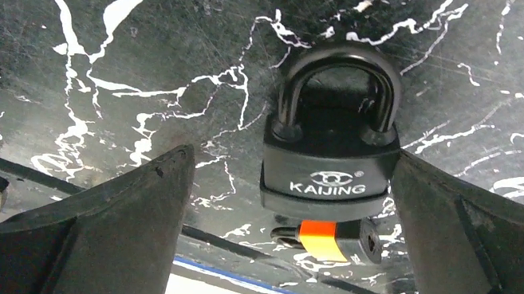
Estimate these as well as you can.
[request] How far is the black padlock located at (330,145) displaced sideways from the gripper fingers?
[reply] Right: 0.016 metres.
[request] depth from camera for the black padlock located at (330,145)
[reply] 0.129 metres.
